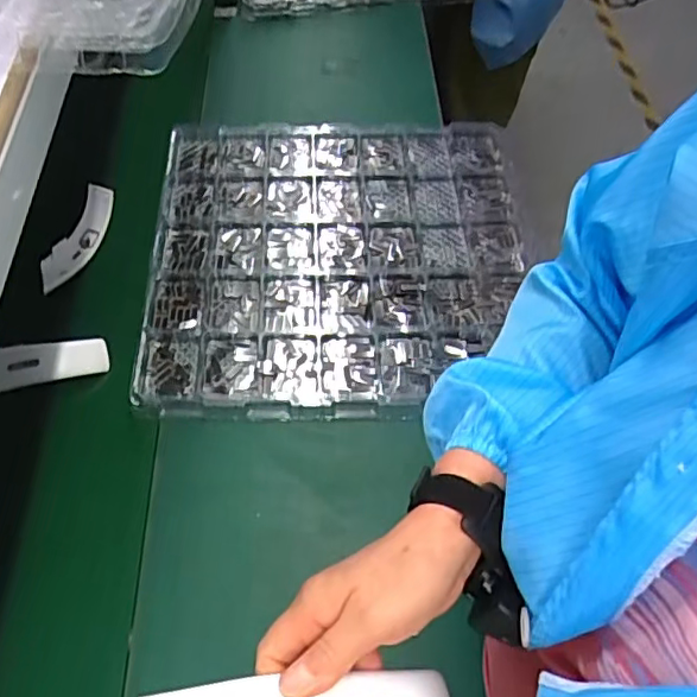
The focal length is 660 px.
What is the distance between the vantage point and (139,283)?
0.970m

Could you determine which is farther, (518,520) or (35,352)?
(35,352)

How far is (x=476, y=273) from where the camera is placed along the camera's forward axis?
0.895 m

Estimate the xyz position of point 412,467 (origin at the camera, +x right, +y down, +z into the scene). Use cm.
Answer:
(7.0, 13.1, 73.6)

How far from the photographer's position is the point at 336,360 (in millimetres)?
806

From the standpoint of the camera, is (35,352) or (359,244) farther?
(359,244)

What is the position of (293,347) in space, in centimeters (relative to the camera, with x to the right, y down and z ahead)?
(-6.8, -0.2, 81.6)

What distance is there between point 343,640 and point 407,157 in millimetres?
815

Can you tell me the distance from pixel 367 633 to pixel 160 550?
40.7 centimetres

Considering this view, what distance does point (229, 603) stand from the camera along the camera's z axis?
0.641 meters

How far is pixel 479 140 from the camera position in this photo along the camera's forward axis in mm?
1040

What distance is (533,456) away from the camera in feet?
1.095

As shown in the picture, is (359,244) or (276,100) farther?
(276,100)

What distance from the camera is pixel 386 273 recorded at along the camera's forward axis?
2.911ft

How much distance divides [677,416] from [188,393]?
1.922 ft

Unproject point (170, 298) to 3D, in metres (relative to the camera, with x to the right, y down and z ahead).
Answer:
(-0.231, -0.065, 0.845)

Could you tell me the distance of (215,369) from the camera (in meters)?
0.792

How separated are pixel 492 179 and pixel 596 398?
2.439 feet

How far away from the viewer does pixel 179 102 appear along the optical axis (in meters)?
1.340

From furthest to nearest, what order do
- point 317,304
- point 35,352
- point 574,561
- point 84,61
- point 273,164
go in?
point 273,164
point 317,304
point 35,352
point 84,61
point 574,561

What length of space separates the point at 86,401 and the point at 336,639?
66.3 centimetres

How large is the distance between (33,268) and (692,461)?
2.671ft

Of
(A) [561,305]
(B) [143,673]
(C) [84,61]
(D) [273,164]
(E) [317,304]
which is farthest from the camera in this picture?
(D) [273,164]
